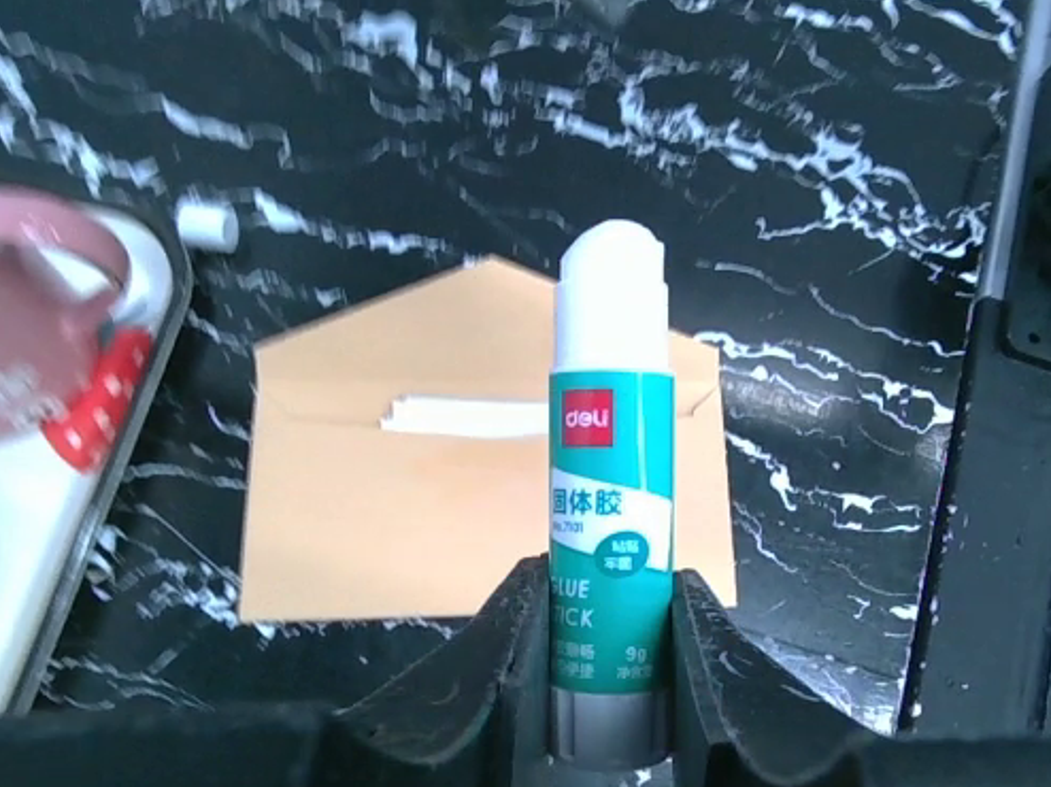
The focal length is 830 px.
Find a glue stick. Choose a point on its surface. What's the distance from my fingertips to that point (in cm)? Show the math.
Where the fingertips would meet: pixel (618, 589), depth ≈ 14.9 cm
Glue stick: pixel (613, 456), depth ≈ 12.0 cm
Ahead = object depth - fingertip depth = 12.0 - 14.9 = -2.9 cm
Right of the fingertips ≈ 0.0 cm
Down from the fingertips ≈ -2.3 cm
Straight-line distance = sqrt(ahead^2 + right^2 + down^2) = sqrt((-2.9)^2 + 0.0^2 + (-2.3)^2) = 3.7 cm
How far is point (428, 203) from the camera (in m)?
0.424
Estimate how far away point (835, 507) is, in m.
0.402
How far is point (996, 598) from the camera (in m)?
0.396
